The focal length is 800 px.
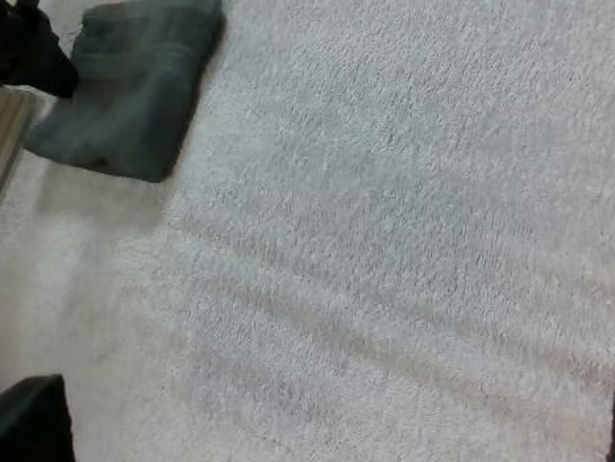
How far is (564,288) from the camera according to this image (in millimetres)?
406

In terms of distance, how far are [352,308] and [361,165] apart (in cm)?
9.3

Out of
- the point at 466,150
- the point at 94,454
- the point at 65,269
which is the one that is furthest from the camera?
the point at 65,269

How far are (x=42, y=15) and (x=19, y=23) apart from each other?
0.084 feet

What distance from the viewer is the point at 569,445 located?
0.38 m

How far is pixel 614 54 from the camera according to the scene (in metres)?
0.43

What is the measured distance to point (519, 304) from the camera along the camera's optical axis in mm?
416

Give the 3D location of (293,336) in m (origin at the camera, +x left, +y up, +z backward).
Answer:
(0.009, -0.064, -0.487)

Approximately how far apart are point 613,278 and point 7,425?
0.36m

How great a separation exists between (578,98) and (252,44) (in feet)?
0.83

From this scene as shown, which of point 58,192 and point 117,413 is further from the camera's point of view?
point 58,192

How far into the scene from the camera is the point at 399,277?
0.46 metres

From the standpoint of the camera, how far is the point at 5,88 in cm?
73.5

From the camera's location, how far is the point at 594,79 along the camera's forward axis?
1.425 ft

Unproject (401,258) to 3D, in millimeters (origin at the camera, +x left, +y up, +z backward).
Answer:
(-54, -16, -464)

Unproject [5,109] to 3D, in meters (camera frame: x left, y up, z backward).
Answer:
(0.272, 0.109, -0.726)

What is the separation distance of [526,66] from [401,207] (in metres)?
0.11

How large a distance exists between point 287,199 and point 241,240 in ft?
0.14

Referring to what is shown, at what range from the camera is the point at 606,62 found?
43.4 centimetres

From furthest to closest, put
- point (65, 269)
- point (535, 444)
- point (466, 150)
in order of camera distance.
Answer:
point (65, 269), point (466, 150), point (535, 444)

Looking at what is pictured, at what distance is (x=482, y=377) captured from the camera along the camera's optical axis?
415 mm

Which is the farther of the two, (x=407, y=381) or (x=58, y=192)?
(x=58, y=192)

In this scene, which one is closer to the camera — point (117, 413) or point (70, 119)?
point (117, 413)
